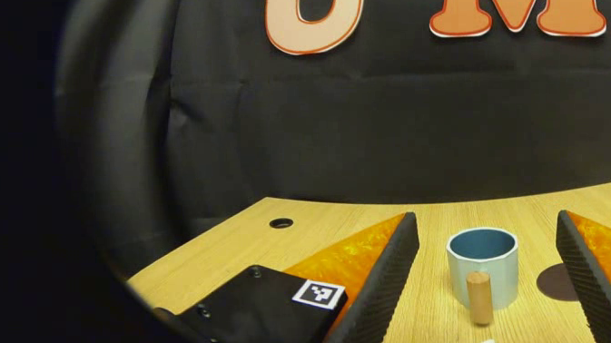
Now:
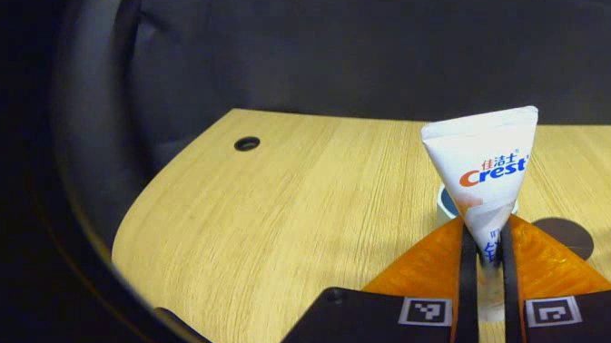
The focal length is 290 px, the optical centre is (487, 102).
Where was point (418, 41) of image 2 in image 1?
[425, 127]
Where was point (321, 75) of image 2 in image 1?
[344, 163]
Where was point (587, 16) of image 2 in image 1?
[569, 83]
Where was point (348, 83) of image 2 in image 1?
[368, 170]
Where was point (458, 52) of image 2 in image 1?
[461, 133]
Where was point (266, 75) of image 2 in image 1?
[294, 163]
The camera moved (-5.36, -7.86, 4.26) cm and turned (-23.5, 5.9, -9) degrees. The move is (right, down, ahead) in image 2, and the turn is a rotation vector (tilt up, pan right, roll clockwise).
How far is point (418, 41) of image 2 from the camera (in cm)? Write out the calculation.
In image 1: (425, 127)
Lens distortion: too large to triangulate
Estimated depth ≈ 51.4 cm
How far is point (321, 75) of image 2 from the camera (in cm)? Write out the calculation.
In image 1: (344, 163)
Lens distortion: too large to triangulate
Estimated depth ≈ 51.7 cm
